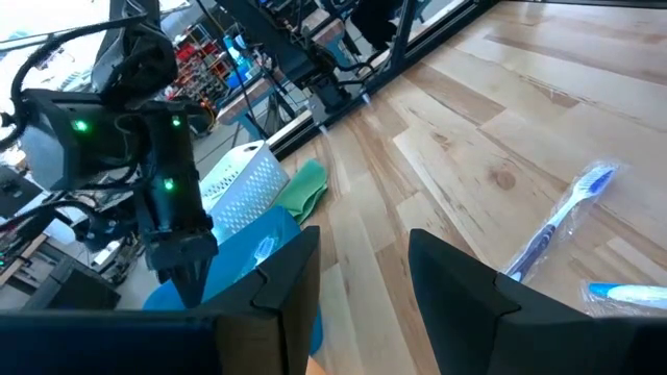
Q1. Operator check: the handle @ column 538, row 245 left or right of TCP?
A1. right

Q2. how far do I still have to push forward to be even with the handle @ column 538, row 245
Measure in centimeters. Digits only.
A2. 13.4

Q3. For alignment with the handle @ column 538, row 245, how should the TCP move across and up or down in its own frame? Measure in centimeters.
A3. right by 14.6 and down by 7.3

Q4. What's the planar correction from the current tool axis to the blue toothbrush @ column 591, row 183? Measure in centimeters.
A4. right by 19.2 and down by 3.0

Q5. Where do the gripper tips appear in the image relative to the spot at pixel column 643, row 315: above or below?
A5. above

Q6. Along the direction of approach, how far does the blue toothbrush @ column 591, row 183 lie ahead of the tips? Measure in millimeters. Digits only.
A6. 156

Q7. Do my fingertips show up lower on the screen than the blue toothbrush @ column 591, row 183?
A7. yes

